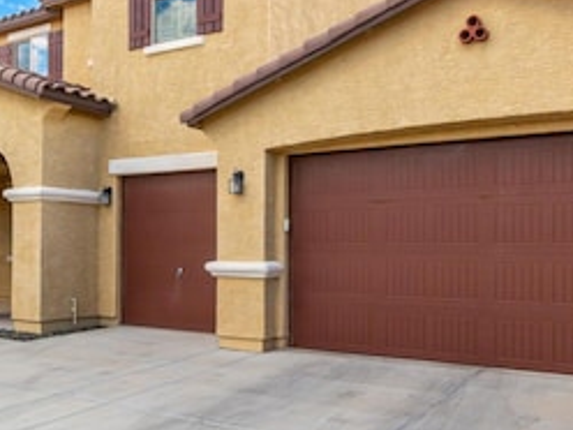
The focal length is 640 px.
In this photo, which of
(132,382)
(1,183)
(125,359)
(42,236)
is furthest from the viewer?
(1,183)

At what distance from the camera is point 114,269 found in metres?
11.5

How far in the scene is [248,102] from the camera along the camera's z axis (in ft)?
30.5

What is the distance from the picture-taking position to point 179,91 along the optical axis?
37.5 feet

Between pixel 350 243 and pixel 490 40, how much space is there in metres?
3.06

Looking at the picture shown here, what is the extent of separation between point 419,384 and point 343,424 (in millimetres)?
1735

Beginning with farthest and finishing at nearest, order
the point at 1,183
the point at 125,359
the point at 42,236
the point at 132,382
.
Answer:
the point at 1,183, the point at 42,236, the point at 125,359, the point at 132,382

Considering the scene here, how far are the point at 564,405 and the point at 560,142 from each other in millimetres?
3035

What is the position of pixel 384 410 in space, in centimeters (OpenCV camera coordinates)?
(90, 187, 613)

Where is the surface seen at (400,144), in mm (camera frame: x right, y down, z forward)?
(1442, -903, 8645)

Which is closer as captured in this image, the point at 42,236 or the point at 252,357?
the point at 252,357

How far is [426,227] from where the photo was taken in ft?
27.8

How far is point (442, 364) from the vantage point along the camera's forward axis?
8210 millimetres

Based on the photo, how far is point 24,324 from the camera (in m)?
10.5

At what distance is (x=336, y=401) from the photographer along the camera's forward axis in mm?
6446

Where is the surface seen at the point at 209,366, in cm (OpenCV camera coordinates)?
(-102, 194, 800)

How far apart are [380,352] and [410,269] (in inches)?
47.2

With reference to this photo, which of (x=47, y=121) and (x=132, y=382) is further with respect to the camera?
(x=47, y=121)

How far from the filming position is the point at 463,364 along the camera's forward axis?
8.15m

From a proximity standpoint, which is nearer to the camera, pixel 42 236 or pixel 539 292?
pixel 539 292

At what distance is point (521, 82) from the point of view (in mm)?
7490

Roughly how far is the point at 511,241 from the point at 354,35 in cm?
318

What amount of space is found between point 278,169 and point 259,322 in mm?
2210
